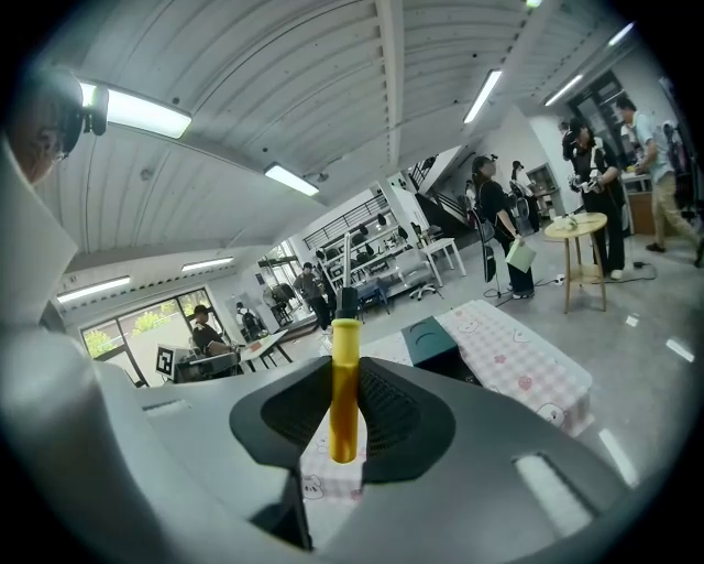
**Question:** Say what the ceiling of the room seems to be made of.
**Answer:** It seems to be made of ribbed metal sheets painted white.

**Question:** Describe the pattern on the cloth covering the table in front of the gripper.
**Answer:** Pink and white checks with small cartoon-like pictures

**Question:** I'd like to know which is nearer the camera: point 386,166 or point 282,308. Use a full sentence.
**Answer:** Comparing point 386,166 with point 282,308, the nearer to the camera is point 386,166.

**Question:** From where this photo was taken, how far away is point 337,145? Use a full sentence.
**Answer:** The range from the camera to point 337,145 is 7.0 feet.

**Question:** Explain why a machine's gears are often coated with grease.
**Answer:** Grease reduces friction and wear between the gear teeth as they turn.

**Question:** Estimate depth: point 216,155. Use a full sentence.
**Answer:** From the lens, point 216,155 is about 3.6 feet away.

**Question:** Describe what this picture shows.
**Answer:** A gripper holds a screwdriver-like tool upright above a cloth-covered table in a large, bright room where several people are standing or working.

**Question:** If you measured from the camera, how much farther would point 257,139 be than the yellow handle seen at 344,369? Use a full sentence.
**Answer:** The additional distance from the camera to point 257,139, beyond the yellow handle seen at 344,369, is 4.1 feet.

